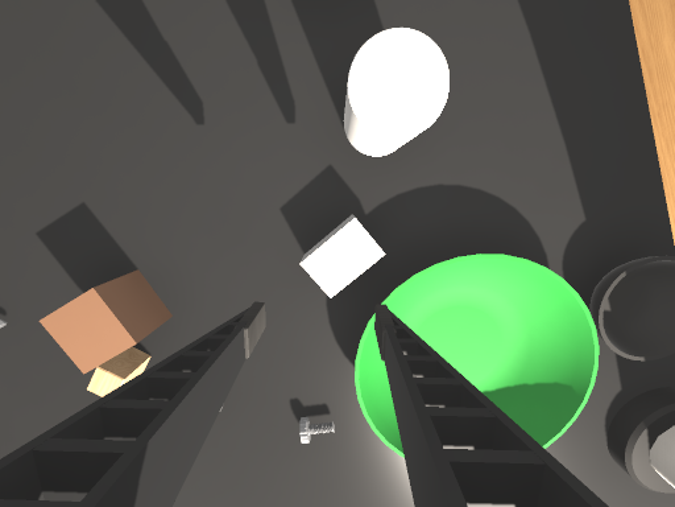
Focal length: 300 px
> I need to know which of the block at <117, 371> and the block at <107, 320> is closer to the gripper fingertips.
block at <107, 320>
> Vertical offset of the bolt at <313, 429> w.r.t. gripper axis, tool frame. In cm, please.
down by 13.6
> what in-plane offset gets the end effector aligned with the block at <342, 256> in the wrist cam view
In cm, please.
right by 1.0 / up by 1.5
